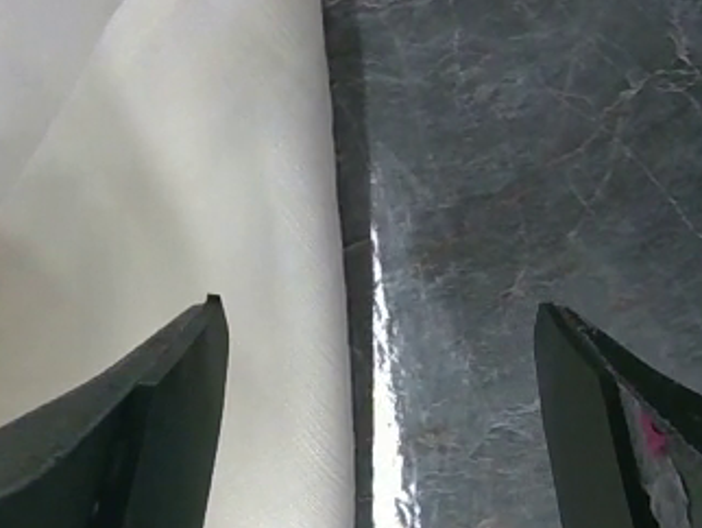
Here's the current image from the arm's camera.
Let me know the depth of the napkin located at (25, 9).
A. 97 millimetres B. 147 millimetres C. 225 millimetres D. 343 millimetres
C
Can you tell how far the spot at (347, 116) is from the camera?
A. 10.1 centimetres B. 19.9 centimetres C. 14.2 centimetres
B
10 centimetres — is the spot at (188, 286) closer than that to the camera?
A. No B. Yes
A
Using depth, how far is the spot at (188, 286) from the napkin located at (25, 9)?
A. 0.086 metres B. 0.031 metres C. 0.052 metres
A
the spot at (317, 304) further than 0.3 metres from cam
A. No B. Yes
A
